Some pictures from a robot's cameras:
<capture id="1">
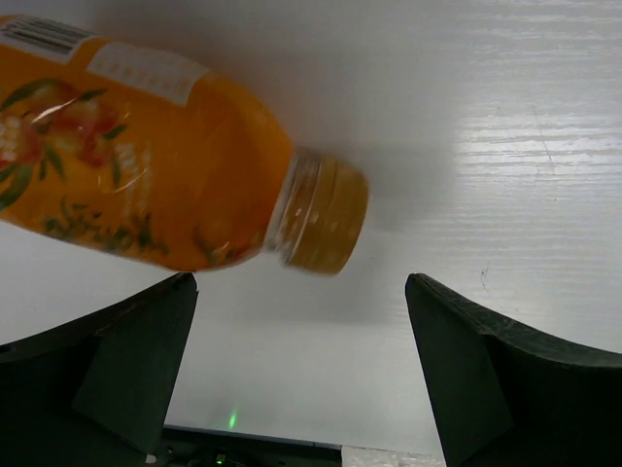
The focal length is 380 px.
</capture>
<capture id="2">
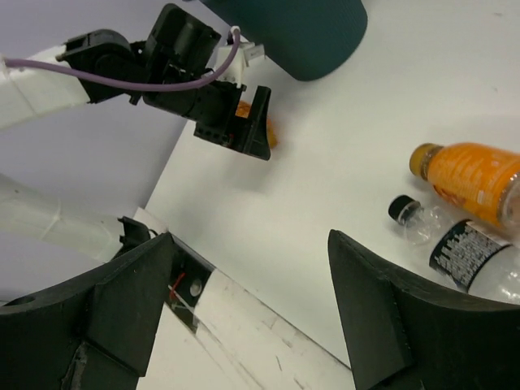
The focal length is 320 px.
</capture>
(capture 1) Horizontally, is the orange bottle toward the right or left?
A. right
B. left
B
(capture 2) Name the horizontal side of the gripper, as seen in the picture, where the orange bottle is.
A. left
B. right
B
